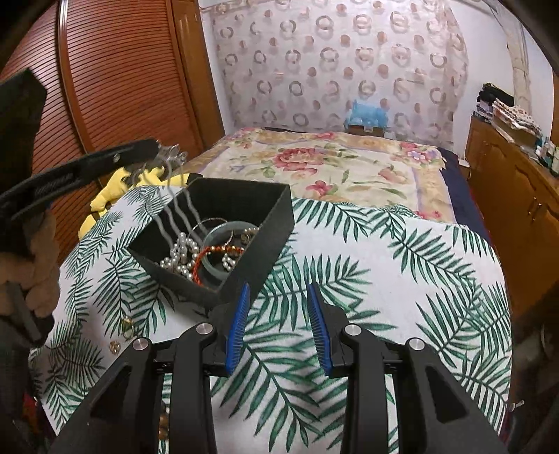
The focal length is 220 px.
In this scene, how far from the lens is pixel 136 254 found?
170 mm

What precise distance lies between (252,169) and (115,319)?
3.021 ft

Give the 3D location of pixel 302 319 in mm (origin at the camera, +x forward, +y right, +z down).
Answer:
(168, 20, 69)

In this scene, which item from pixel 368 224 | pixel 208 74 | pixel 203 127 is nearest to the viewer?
pixel 368 224

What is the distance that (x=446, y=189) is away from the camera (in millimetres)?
715

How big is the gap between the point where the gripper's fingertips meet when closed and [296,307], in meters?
0.056

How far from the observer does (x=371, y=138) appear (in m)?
1.092

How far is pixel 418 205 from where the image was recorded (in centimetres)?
66.0

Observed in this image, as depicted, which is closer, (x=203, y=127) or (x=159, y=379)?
(x=159, y=379)

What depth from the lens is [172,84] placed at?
910 millimetres

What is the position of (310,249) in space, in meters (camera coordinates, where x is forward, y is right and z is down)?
(0.221, 0.033, 0.014)

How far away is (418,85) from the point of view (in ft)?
3.781

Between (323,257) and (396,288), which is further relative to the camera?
(323,257)

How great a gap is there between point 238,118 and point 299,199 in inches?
87.13

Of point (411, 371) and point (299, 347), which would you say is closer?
point (411, 371)

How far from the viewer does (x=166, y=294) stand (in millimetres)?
203

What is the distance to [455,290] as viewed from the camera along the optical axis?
0.497 feet

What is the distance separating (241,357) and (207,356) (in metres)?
0.100

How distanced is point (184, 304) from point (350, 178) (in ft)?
2.675

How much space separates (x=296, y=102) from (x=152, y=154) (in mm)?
1993

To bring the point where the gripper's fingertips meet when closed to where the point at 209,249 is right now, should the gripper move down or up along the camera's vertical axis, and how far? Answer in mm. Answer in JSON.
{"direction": "up", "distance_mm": 23}

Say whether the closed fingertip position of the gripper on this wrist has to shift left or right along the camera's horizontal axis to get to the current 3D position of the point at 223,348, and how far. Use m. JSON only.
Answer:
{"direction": "left", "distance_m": 0.022}

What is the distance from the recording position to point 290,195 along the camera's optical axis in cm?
21.3

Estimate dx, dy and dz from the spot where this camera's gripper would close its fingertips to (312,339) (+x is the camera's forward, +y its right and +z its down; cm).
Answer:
(2.5, 2.6, 4.6)

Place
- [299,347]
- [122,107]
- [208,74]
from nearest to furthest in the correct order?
1. [299,347]
2. [122,107]
3. [208,74]

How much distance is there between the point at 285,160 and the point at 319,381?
40.21 inches

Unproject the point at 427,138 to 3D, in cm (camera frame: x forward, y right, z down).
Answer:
(140.5, 129.8, -85.4)
